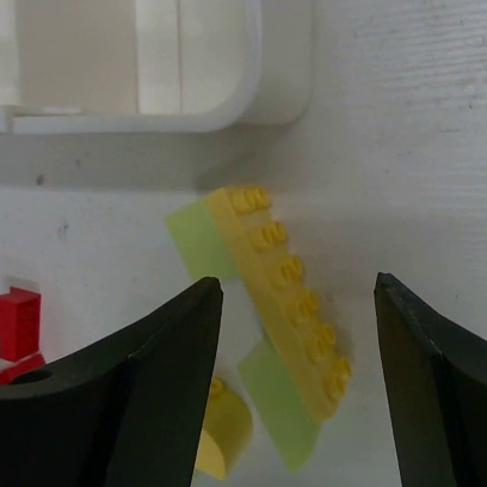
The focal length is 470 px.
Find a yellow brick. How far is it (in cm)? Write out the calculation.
Pixel: (270, 271)
Edge pixels: (231, 187), (336, 406)
Size in pixels = sqrt((336 - 231)**2 + (406 - 187)**2) = 243 px
Real size ~ 9.2 cm
Depth = focal length * real size / size in pixels = 470 * 9.2 / 243 = 17.8 cm
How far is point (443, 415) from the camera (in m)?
0.071
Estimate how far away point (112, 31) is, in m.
0.187
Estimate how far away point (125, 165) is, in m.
0.217
